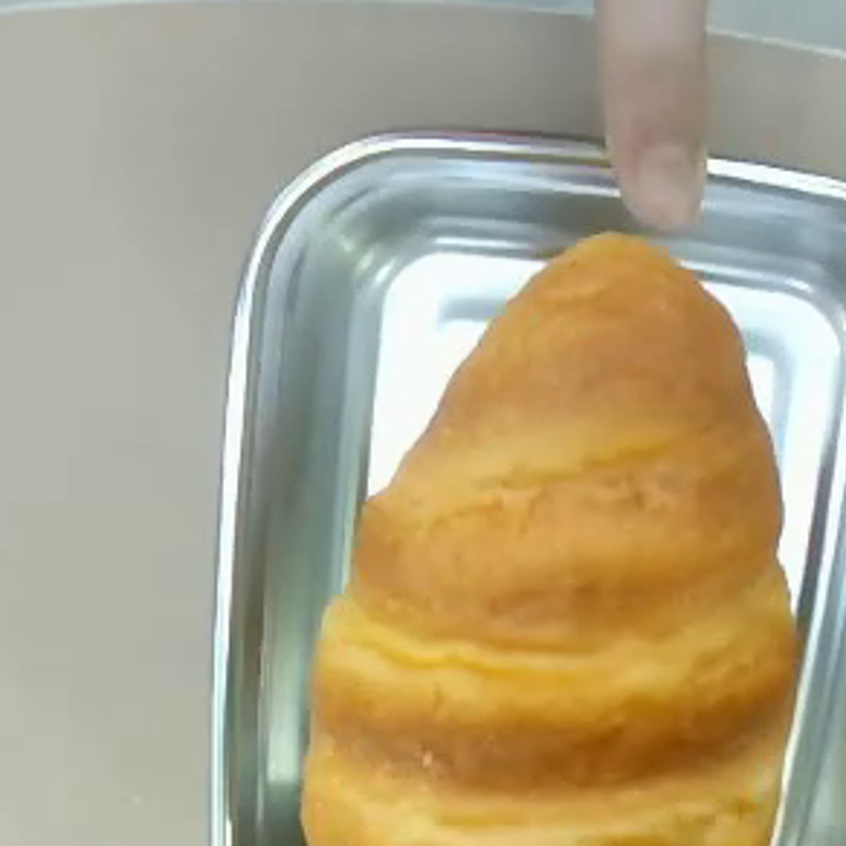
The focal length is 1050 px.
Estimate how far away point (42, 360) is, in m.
0.225
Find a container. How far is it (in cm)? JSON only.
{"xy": [256, 580], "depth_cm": 18.2}
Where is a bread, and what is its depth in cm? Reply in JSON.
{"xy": [557, 693], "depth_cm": 10.3}
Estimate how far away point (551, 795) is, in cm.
10.6
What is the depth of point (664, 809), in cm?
10.6
